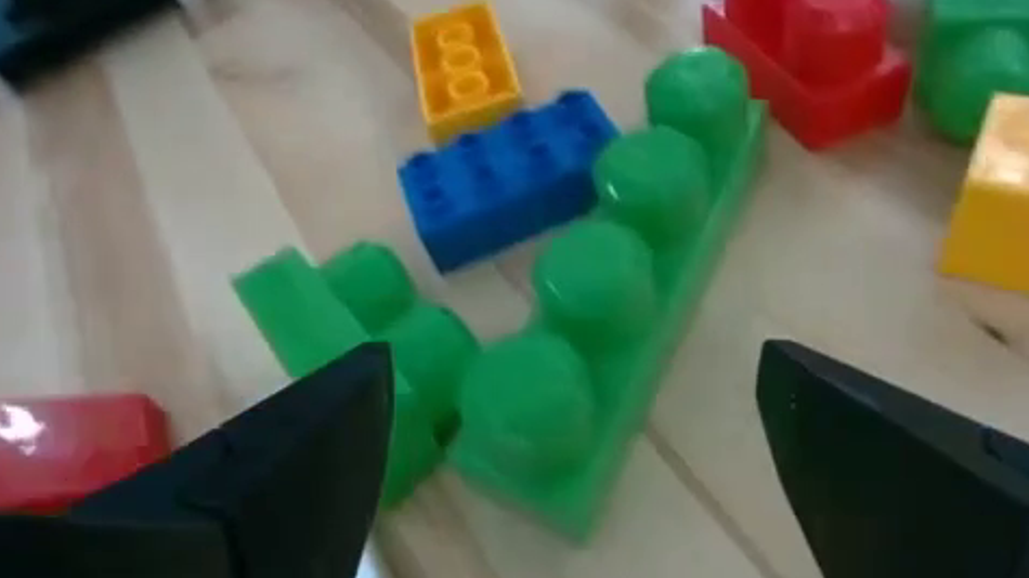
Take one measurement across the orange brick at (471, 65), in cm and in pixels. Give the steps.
True size ≈ 3.3 cm
Edge pixels: (416, 82), (510, 55)
Size in pixels = √((510 - 416)² + (82 - 55)²) = 98 px
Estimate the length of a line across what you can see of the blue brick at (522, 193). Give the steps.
True size ≈ 3.6 cm
Edge pixels: (493, 125), (539, 233)
Size in pixels = √((539 - 493)² + (233 - 125)²) = 117 px
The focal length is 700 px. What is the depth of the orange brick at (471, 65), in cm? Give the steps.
Depth = focal length · true size / size in pixels = 700 · 3.3 / 98 = 23.6 cm
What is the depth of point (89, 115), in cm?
32.6
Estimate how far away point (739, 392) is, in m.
0.163
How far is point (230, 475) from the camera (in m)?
0.064
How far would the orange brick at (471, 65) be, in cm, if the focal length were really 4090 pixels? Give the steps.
Depth = focal length · true size / size in pixels = 4090 · 3.3 / 98 = 137.7 cm
